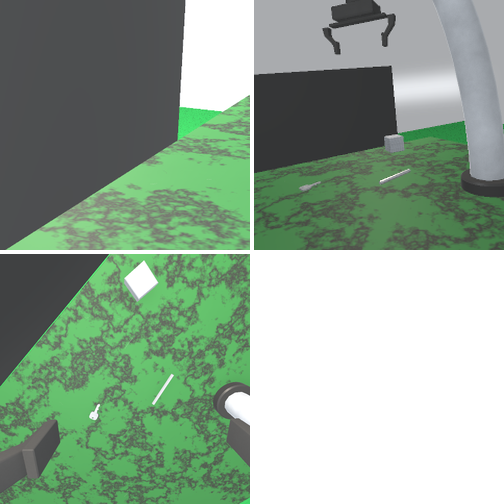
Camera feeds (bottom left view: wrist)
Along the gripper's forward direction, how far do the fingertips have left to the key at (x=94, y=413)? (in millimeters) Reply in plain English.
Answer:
The approach depth from the fingertips to the key at (x=94, y=413) is about 268mm.
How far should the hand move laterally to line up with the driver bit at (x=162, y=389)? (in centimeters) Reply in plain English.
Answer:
Measured left/right from the fingertips, the driver bit at (x=162, y=389) sits 7.3cm to the right.
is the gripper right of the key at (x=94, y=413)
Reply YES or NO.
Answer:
YES
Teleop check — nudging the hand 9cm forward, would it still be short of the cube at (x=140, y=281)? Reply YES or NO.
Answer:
YES
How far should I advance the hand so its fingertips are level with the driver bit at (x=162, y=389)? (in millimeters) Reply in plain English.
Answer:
Projected onto the approach axis, the distance from the fingertips to the driver bit at (x=162, y=389) comes to 265mm.
